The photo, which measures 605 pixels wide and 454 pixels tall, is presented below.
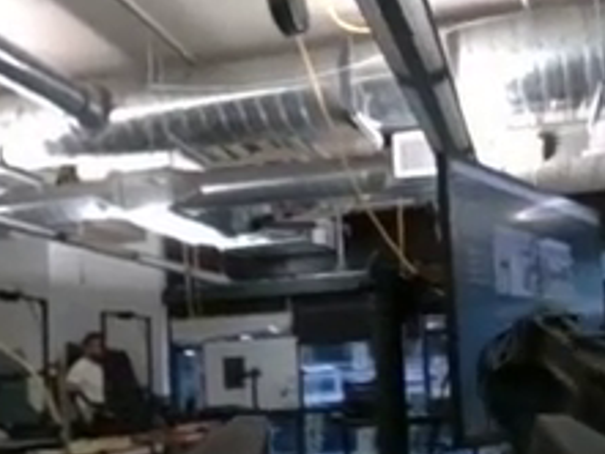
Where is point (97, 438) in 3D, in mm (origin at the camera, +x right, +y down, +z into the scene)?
(-1371, 1419, 5836)

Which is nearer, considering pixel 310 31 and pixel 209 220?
pixel 310 31

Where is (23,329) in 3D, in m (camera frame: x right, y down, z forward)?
(-1.939, 0.720, 6.159)

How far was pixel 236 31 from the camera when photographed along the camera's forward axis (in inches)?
191.54

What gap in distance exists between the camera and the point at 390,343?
1.60 meters

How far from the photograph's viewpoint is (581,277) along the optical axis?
5.680ft

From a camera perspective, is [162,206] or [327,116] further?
[162,206]

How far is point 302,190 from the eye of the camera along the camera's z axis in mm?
5907

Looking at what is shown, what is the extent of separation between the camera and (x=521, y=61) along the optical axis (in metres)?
4.35

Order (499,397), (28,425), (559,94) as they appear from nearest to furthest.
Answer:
(499,397)
(559,94)
(28,425)

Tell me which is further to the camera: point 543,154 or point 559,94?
point 543,154

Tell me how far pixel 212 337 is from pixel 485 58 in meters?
2.83

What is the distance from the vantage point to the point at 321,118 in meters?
5.11

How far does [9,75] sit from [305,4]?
150.0 cm

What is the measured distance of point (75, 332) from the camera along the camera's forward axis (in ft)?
20.47

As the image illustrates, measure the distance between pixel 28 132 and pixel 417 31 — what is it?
270.6cm

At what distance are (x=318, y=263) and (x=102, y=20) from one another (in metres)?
2.27

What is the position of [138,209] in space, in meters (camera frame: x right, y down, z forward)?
(-1.107, -0.109, 6.065)

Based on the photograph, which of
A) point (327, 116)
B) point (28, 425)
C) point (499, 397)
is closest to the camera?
point (499, 397)

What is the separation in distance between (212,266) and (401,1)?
3509mm

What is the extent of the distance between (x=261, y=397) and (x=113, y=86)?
7.452ft

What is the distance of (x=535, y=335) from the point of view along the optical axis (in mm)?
824

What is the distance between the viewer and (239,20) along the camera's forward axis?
4.77 metres
